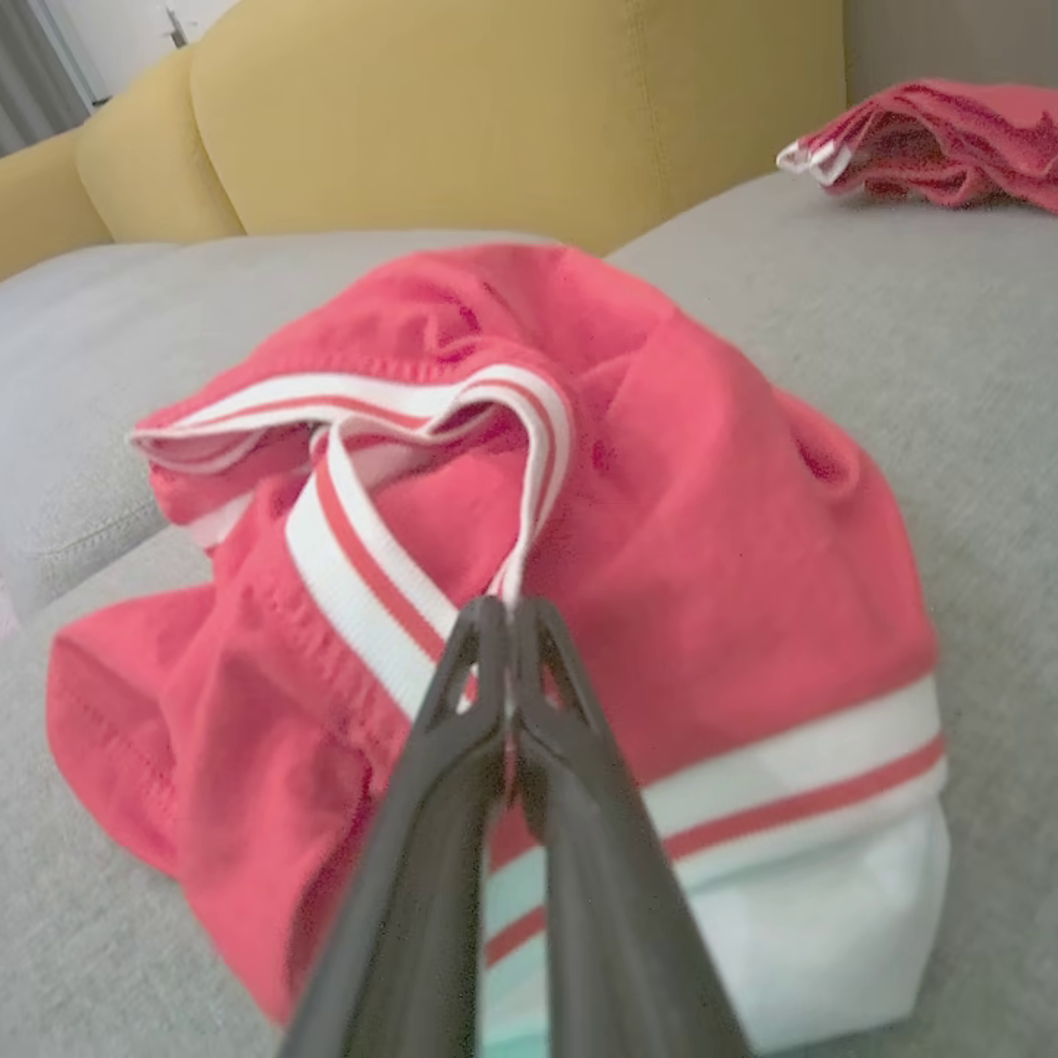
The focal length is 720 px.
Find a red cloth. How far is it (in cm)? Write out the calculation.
Pixel: (954, 141)
Endpoints: (1028, 199), (1030, 86)
Apparent span = sqrt((1030 - 1028)**2 + (199 - 86)**2) = 113 px
Physical span ~ 4.3 cm
Depth = focal length * physical span / apparent span = 720 * 4.3 / 113 = 27.4 cm
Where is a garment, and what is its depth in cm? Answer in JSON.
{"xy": [497, 431], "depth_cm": 13.0}
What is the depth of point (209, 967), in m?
0.14
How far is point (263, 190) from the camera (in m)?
1.22
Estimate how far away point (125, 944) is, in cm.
14.5
